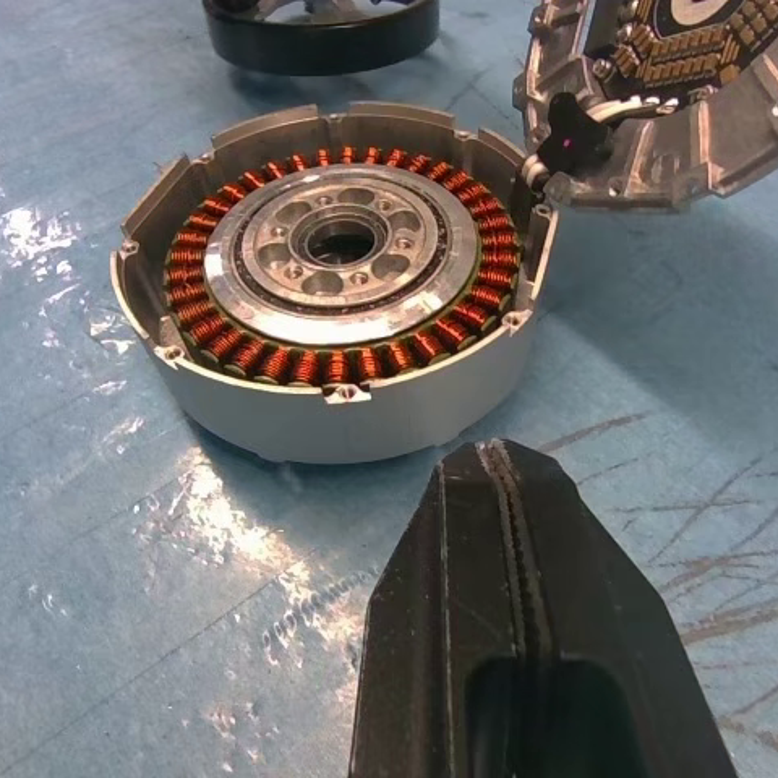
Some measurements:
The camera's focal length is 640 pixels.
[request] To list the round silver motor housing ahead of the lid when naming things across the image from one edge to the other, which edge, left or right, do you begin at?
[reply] left
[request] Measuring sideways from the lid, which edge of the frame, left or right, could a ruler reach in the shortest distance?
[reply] right
